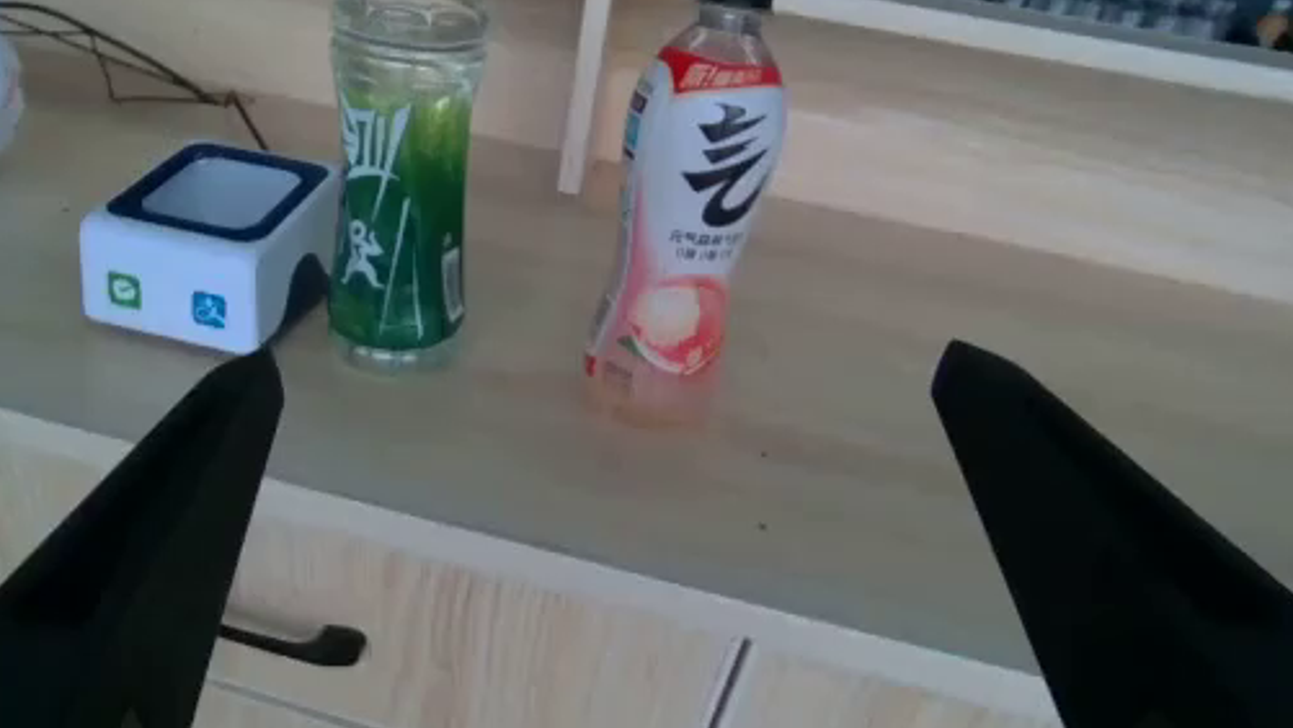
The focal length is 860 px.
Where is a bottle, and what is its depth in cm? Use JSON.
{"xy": [409, 16], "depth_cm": 33.7}
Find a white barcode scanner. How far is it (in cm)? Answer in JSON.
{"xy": [202, 241], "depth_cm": 39.8}
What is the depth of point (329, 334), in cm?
45.4
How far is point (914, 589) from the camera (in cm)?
35.7
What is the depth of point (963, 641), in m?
0.337
